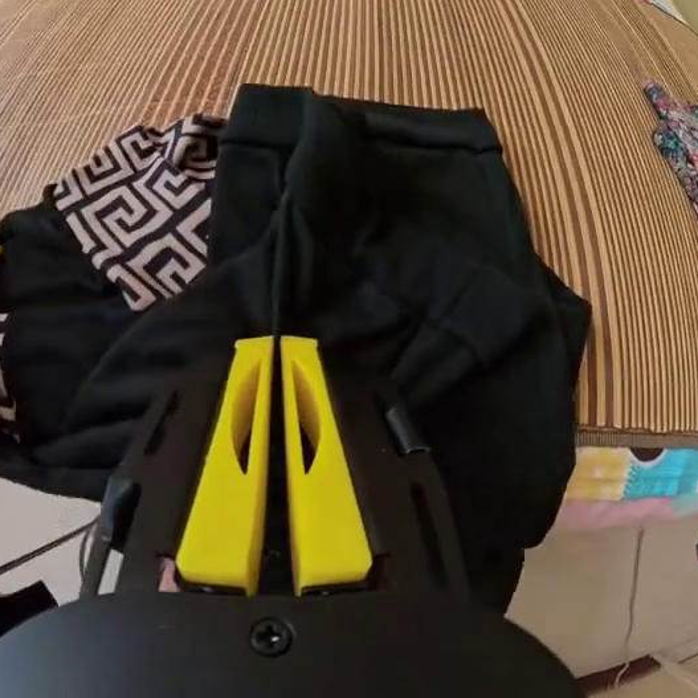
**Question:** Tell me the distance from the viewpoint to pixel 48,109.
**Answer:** 10.3 in

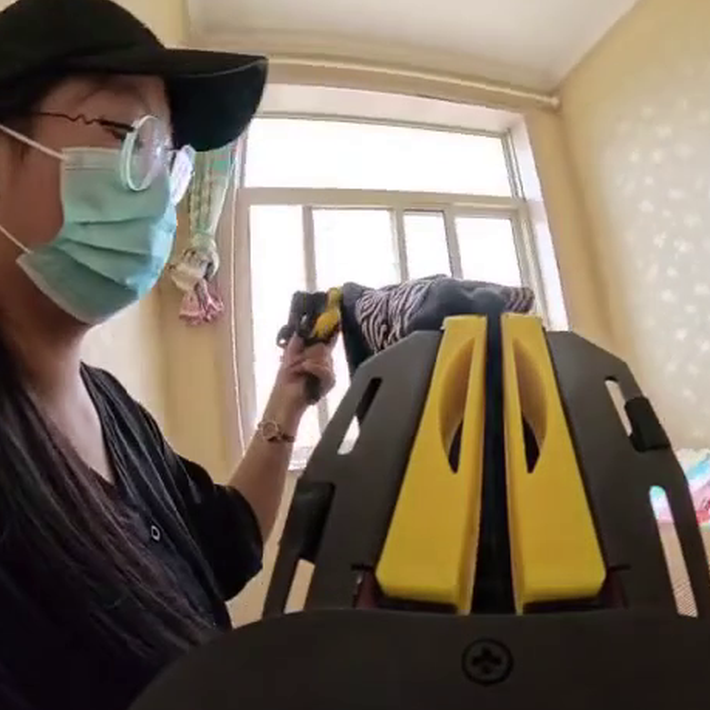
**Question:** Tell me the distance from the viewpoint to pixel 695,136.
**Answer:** 64.0 in

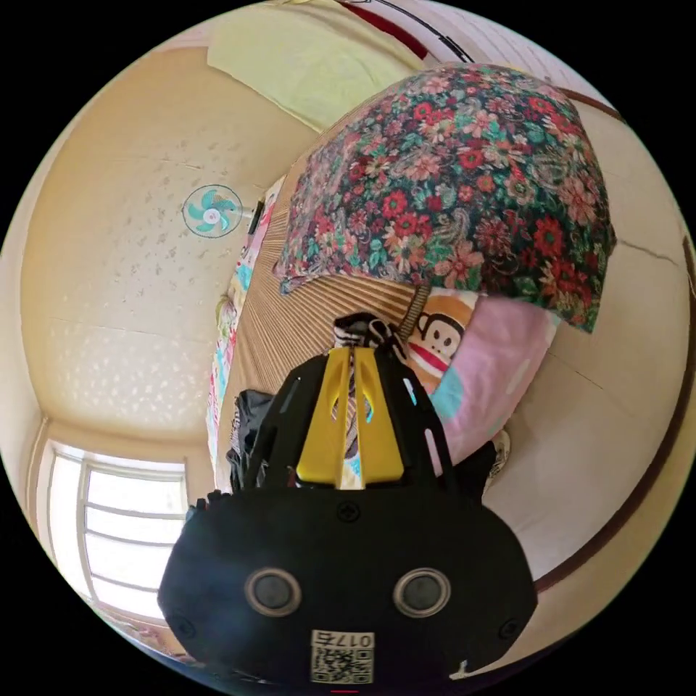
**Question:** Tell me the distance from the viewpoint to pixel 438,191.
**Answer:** 7.5 in

